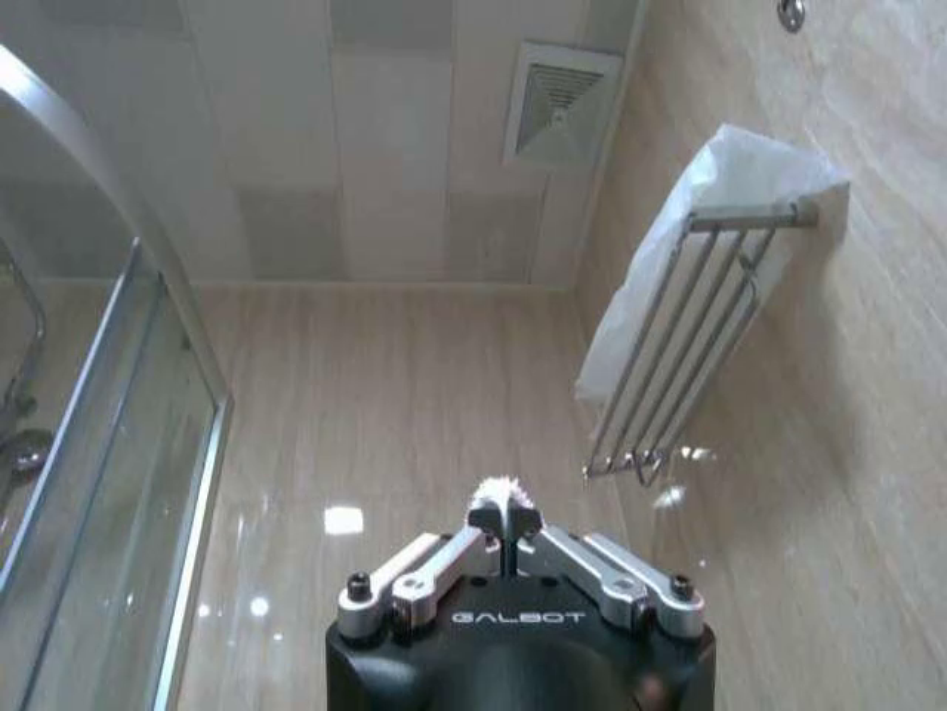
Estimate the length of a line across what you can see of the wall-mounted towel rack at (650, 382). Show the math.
Real size ≈ 54.0 cm
Edge pixels: (590, 478), (761, 206)
Size in the image = √((761 - 590)² + (478 - 206)²) = 321 px
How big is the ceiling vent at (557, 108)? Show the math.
Real size ≈ 27.2 cm
Edge pixels: (510, 101), (607, 116)
Size in the image = √((607 - 510)² + (116 - 101)²) = 98 px
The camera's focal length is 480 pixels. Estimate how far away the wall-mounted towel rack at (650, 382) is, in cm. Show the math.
Distance from the camera = focal length × real size / size in the image = 480 × 54.0 / 321 = 80.7 cm
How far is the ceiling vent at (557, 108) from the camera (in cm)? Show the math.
Distance from the camera = focal length × real size / size in the image = 480 × 27.2 / 98 = 133.2 cm
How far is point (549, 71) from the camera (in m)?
1.230
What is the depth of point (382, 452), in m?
1.319
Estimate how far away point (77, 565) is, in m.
0.754
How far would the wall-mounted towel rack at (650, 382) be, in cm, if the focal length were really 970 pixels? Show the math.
Distance from the camera = focal length × real size / size in the image = 970 × 54.0 / 321 = 163.2 cm
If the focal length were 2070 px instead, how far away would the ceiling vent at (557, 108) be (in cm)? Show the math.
Distance from the camera = focal length × real size / size in the image = 2070 × 27.2 / 98 = 574.5 cm
